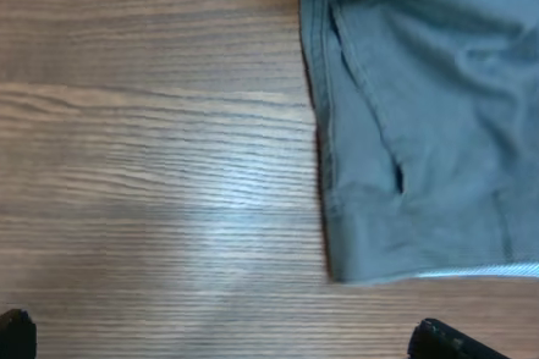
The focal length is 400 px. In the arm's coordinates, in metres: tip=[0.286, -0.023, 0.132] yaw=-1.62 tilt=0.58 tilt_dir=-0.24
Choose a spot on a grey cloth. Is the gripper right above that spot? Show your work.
Grey cloth: pixel (461, 58)
Going straight down, the gripper lands at: (193, 277)
Gap right in the image ≈ 0.182 m
Gap up in the image ≈ 0.147 m
Image right, in the arm's axes = (cos(yaw), sin(yaw)) = (cos(-1.62), sin(-1.62)) = (-0.049, -0.999)
Image up, in the arm's axes = (-sin(yaw), cos(yaw)) = (0.999, -0.049)
Move = gap right × image right + gap up × image up = 0.182 × (-0.049, -0.999) + 0.147 × (0.999, -0.049) = (0.138, -0.189) m
New position = tip + move = (0.286, -0.023) + (0.138, -0.189) = (0.424, -0.212) m
Distance to move = √(0.138² + (-0.189)²) = 0.234 m
Lined up (within 0.02 m)? 0.234 ≥ 0.02, so no
